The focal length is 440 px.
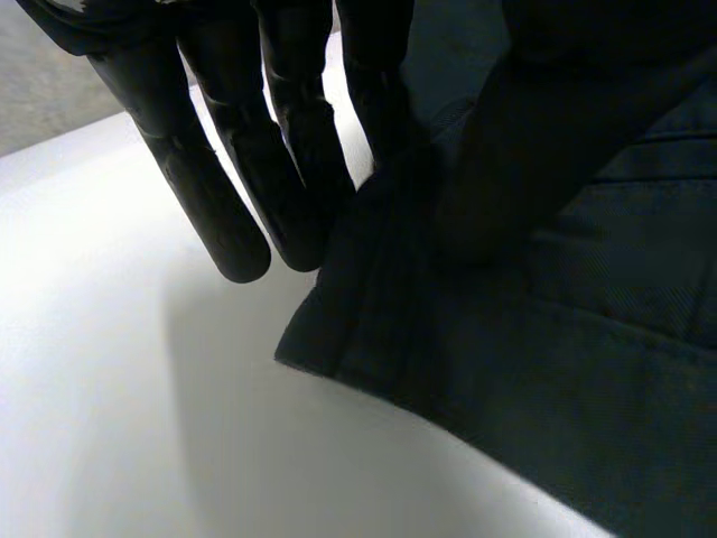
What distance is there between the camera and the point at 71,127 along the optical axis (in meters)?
0.477

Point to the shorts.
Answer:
(538,337)

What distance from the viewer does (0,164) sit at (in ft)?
1.430

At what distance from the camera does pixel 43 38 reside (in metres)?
0.434

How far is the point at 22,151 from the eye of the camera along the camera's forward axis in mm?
458

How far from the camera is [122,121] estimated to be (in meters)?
0.440
